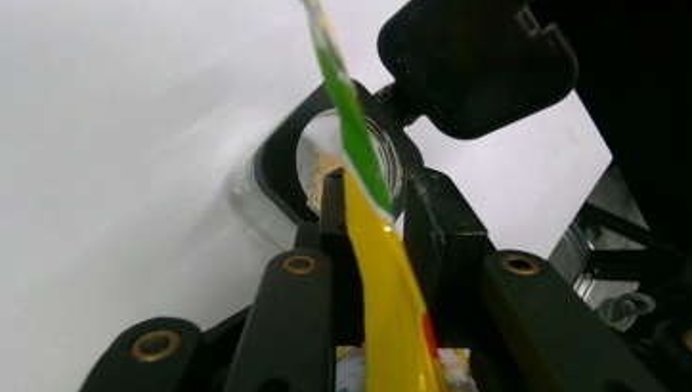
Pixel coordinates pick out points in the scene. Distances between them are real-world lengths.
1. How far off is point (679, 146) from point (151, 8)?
Approximately 131.3 cm.
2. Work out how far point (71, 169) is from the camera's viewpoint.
Approximately 21.7 cm.
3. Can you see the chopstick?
No.
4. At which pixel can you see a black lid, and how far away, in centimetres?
(476, 46), 17.9 cm
